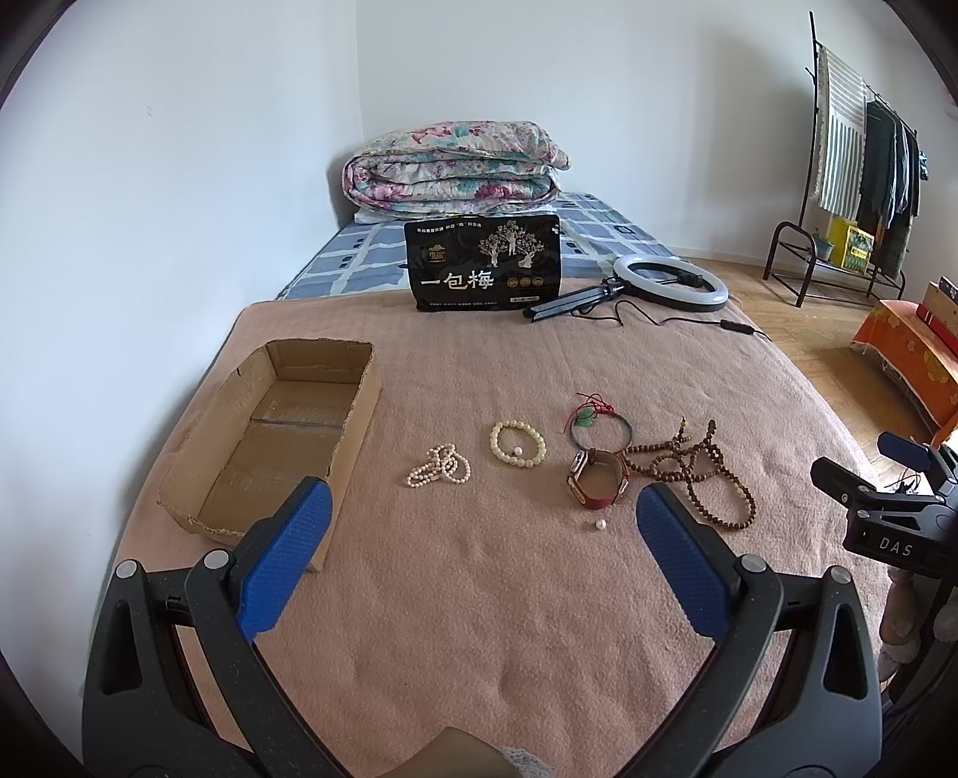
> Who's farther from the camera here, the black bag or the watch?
The black bag.
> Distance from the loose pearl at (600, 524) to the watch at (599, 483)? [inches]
1.8 inches.
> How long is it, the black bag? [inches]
9.5 inches.
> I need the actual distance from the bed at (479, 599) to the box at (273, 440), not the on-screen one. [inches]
11.1 inches.
